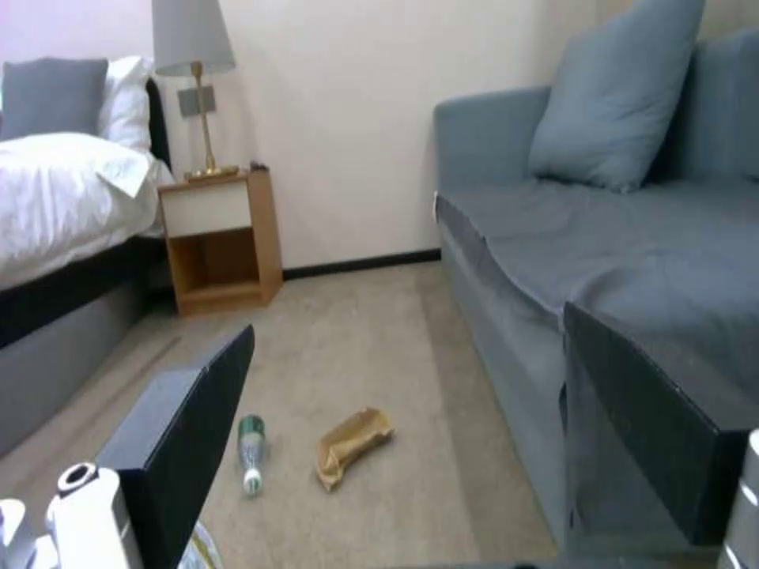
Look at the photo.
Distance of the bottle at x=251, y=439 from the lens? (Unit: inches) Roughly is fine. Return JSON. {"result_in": 32}
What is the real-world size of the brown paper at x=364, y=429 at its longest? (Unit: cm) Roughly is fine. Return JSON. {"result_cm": 17}
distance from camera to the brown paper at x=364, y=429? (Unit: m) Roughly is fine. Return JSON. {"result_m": 0.81}
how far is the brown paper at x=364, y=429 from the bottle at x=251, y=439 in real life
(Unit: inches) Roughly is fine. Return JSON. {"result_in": 9}
